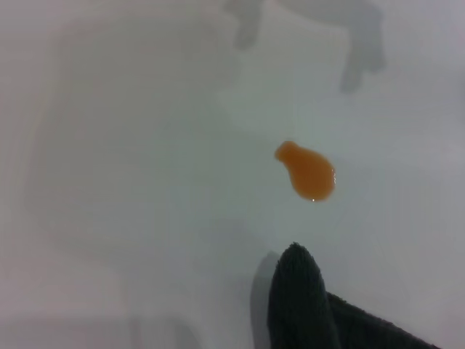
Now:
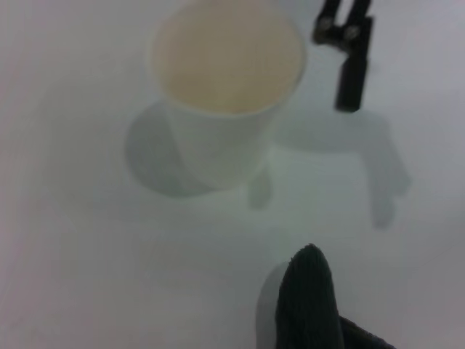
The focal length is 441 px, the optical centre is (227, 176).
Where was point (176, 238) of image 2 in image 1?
[222, 21]
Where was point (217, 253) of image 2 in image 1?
[252, 40]
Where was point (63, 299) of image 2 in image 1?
[122, 34]
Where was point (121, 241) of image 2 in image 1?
[176, 9]
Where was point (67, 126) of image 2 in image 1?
out of view
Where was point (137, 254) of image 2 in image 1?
[187, 22]
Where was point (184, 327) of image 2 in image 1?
[214, 80]
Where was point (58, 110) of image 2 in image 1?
out of view
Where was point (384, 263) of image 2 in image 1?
[385, 85]
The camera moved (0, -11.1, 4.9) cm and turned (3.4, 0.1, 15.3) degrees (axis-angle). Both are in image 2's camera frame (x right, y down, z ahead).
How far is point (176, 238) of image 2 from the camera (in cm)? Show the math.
Same point in image 1: (222, 21)
Lens distortion: small
With the camera's turn undone = (222, 21) rotated by (-3.4, -0.1, -15.3) degrees = (185, 56)
Shift in y = 56 - 238 = -182 px
Pixels from centre = 56 - 176 = -120 px
Depth = (focal length · move down - pixels from centre · move ahead) / shift = (441 · (-11.1) - (-120) · 4.9) / (-182) = (-4895.1 - (-588)) / (-182) = -4307.1 / (-182) = 23.7 cm
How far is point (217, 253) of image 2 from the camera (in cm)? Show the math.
Same point in image 1: (252, 40)
Lens distortion: small
With the camera's turn undone = (252, 40) rotated by (-3.4, -0.1, -15.3) degrees = (218, 66)
Shift in y = 66 - 253 = -187 px
Pixels from centre = 66 - 176 = -110 px
Depth = (focal length · move down - pixels from centre · move ahead) / shift = (441 · (-11.1) - (-110) · 4.9) / (-187) = (-4895.1 - (-539)) / (-187) = -4356.1 / (-187) = 23.3 cm
